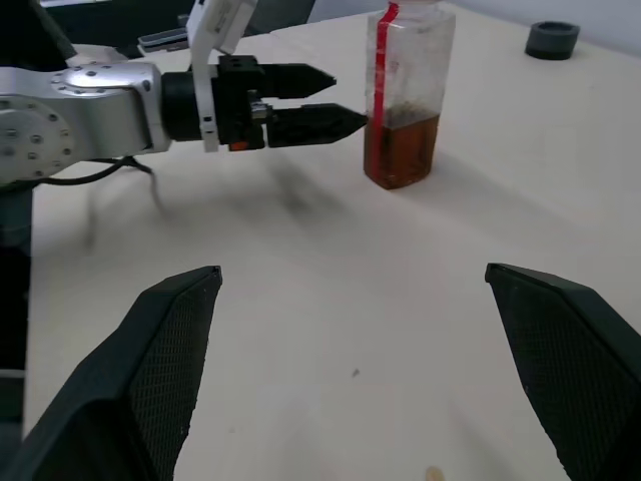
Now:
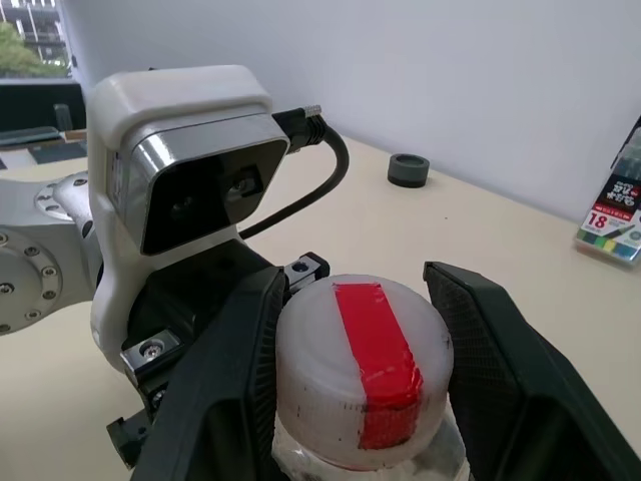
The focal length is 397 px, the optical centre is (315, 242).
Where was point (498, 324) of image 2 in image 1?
on the gripper
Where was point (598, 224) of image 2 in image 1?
out of view
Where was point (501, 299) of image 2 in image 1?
on the gripper
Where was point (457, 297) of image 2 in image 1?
on the gripper
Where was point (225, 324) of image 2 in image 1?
on the gripper
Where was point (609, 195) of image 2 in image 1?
out of view
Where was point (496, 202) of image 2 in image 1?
out of view
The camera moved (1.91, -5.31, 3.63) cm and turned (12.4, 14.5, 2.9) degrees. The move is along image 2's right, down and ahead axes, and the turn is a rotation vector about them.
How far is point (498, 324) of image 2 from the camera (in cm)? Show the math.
Match in image 1: it moves with the camera, so can't triangulate
Depth ≈ 7.0 cm
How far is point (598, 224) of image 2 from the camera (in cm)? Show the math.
Match in image 1: out of view, so can't triangulate
Depth ≈ 48.2 cm
